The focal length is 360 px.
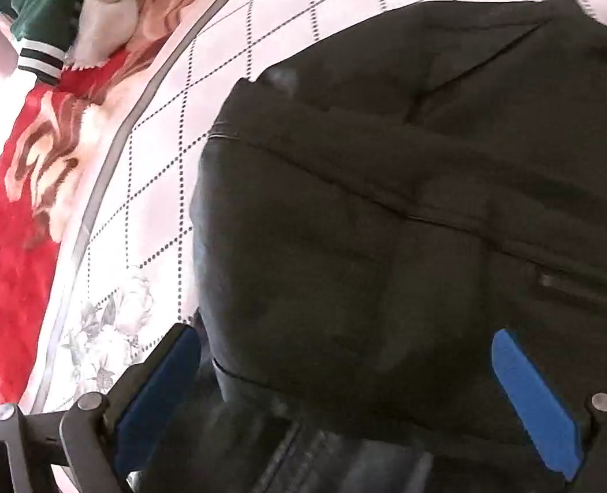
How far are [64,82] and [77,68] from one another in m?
0.030

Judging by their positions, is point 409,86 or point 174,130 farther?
point 174,130

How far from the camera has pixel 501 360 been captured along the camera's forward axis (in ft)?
0.309

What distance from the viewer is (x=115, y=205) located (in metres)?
0.278

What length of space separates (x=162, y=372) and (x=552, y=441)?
0.102 m

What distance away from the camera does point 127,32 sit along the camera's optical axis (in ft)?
1.040

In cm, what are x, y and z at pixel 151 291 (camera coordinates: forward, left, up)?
(24.7, 11.4, -3.4)

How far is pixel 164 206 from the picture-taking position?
10.05 inches

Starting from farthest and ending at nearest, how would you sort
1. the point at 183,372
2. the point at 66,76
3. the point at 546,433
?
1. the point at 66,76
2. the point at 183,372
3. the point at 546,433

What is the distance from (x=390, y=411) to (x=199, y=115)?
0.807 ft

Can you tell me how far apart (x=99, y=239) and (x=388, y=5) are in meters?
0.309

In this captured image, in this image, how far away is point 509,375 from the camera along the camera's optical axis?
0.088 metres

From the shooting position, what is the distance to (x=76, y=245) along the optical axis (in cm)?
29.2

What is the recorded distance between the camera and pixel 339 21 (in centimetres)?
23.2

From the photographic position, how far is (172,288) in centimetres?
24.1

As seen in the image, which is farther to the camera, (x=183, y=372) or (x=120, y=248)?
(x=120, y=248)

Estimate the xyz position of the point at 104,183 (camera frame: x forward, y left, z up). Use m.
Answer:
(0.290, 0.187, 0.055)
